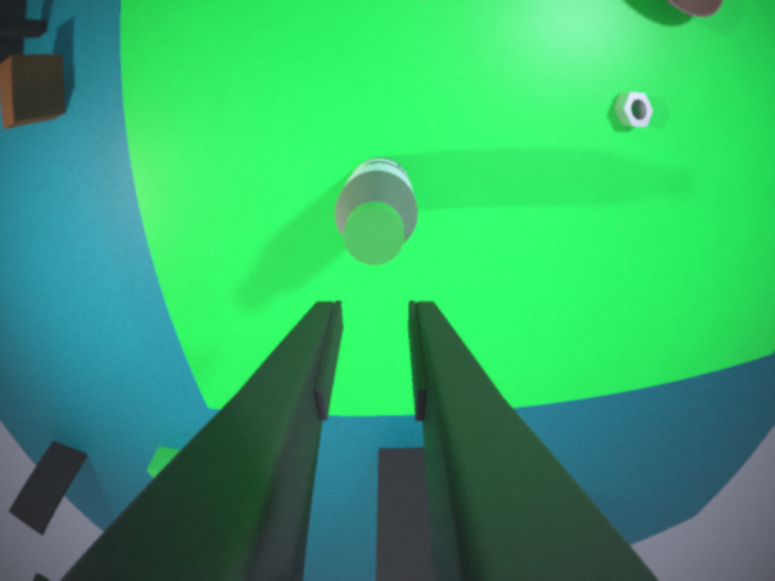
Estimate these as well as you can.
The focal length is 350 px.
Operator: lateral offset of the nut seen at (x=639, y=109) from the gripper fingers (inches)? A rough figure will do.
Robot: 10 to the right
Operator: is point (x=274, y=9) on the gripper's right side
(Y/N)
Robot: N
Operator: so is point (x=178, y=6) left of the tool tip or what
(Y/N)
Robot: Y
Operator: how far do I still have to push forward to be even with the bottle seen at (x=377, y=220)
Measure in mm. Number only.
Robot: 70
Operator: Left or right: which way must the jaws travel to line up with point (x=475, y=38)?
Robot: right
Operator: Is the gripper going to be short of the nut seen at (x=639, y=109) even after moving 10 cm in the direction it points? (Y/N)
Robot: Y
